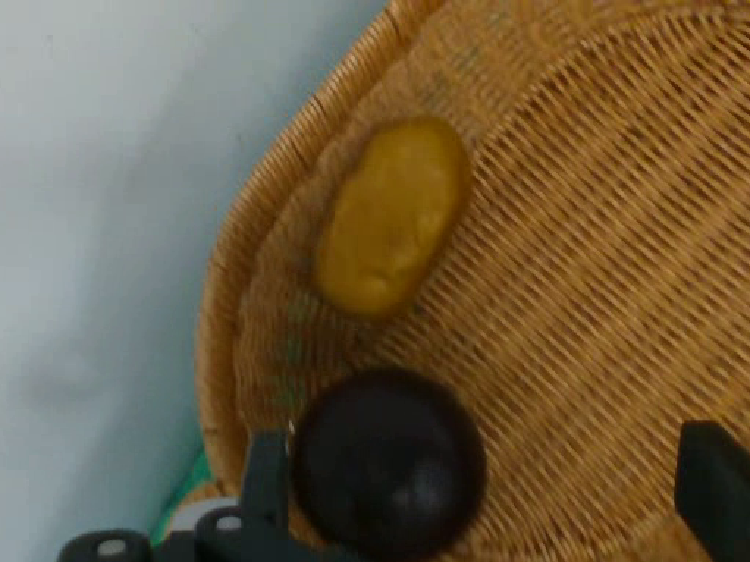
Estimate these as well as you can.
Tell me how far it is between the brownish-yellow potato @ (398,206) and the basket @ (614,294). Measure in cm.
It's about 10.4 cm.
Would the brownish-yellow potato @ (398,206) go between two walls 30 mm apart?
No.
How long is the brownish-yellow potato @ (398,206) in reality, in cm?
9.0 cm, roughly.
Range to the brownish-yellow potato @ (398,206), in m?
Estimated at 0.369 m.
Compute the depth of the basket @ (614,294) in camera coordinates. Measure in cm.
It's roughly 38.9 cm from the lens.
